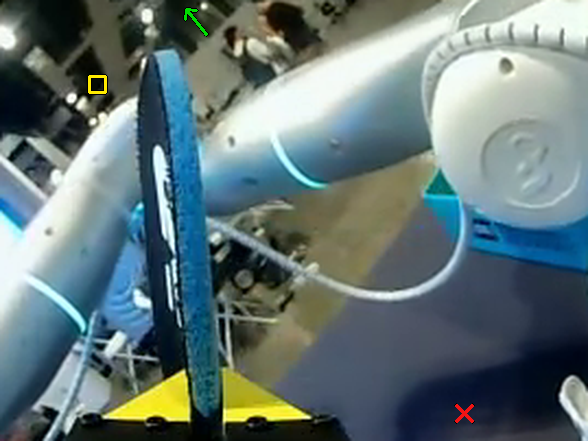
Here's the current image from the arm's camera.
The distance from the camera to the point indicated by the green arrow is 23.1 feet.
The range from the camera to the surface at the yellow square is 22.2 feet.
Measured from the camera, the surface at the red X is 1.9 feet away.
